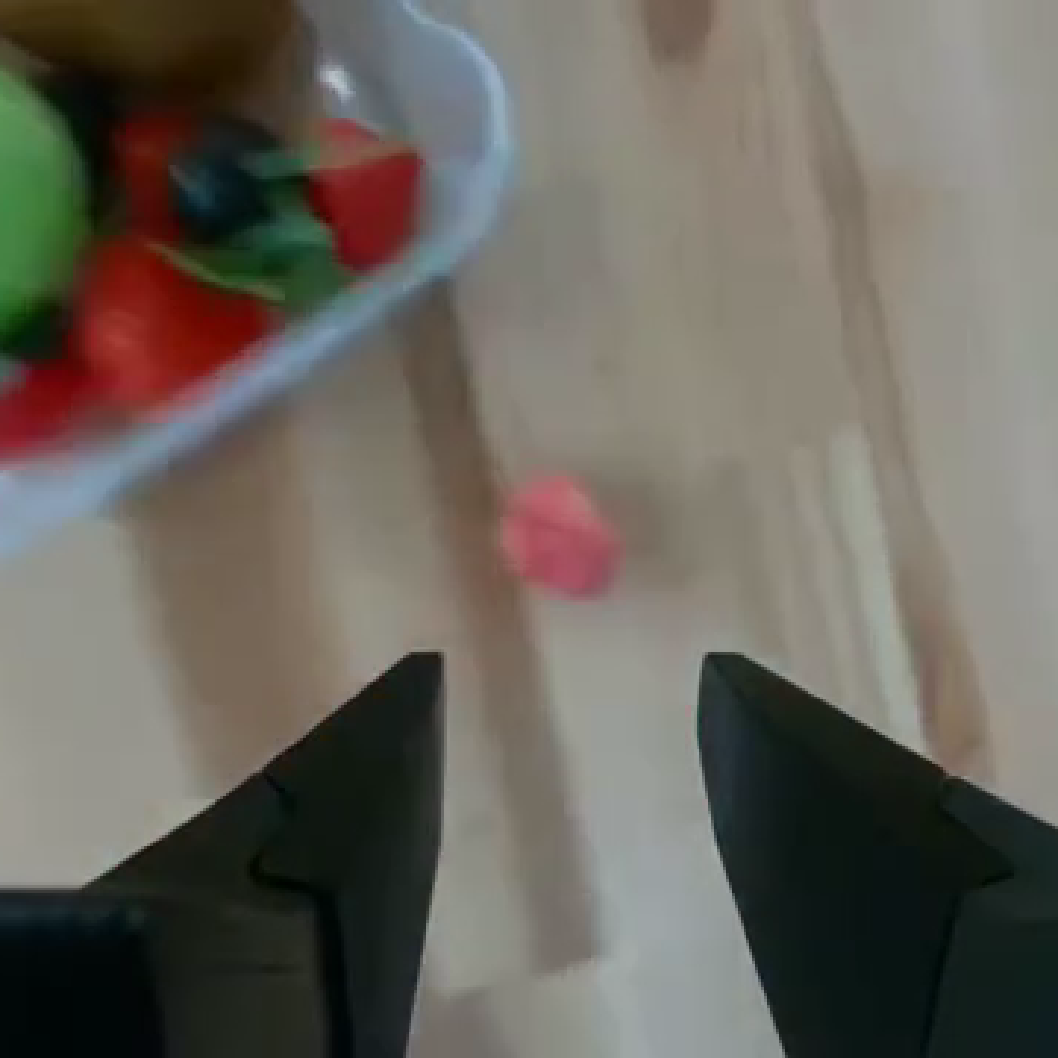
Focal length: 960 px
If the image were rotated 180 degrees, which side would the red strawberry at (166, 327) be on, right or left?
right
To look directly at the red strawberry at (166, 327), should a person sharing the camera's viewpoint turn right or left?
left
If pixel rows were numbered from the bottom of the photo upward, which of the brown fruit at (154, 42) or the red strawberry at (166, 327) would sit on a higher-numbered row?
the brown fruit
